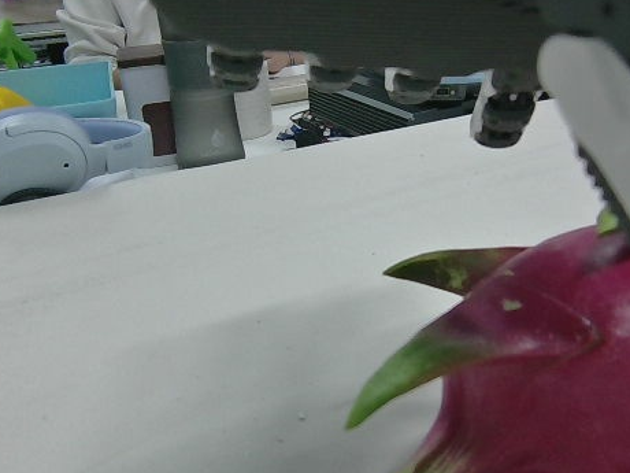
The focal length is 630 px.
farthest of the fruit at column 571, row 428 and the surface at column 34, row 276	The surface at column 34, row 276.
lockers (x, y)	No lockers visible.
